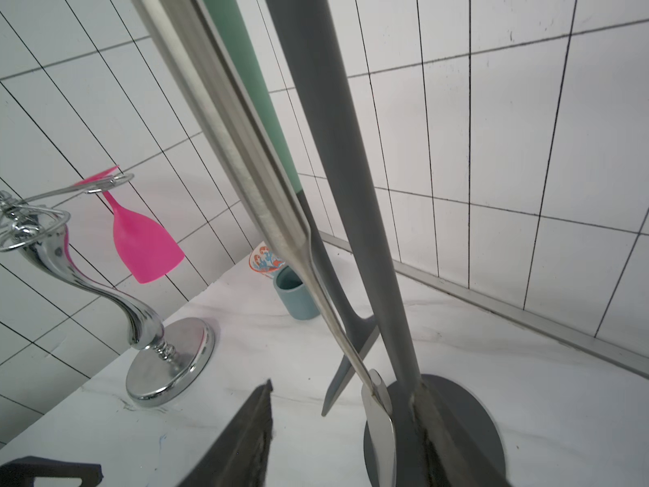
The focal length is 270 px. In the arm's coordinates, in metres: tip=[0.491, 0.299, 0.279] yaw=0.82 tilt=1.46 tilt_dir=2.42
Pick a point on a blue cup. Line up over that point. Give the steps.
Blue cup: at (294, 295)
Going straight down, the gripper lands: below the image
Offset right in the image ≈ -0.122 m
Offset up in the image ≈ 0.261 m
Image right, in the arm's axes = (cos(yaw), sin(yaw)) = (cos(0.82), sin(0.82)) = (0.682, 0.731)
Image up, in the arm's axes = (-sin(yaw), cos(yaw)) = (-0.731, 0.682)
Move = offset right × image right + offset up × image up = -0.122 × (0.682, 0.731) + 0.261 × (-0.731, 0.682) = (-0.274, 0.089) m
Goal = tip + move = (0.491, 0.299) + (-0.274, 0.089) = (0.217, 0.388) m
Length of the move = √((-0.274)² + 0.089²) = 0.288 m
Lined up to begin with (within 0.02 m)? 0.288 ≥ 0.02, so no
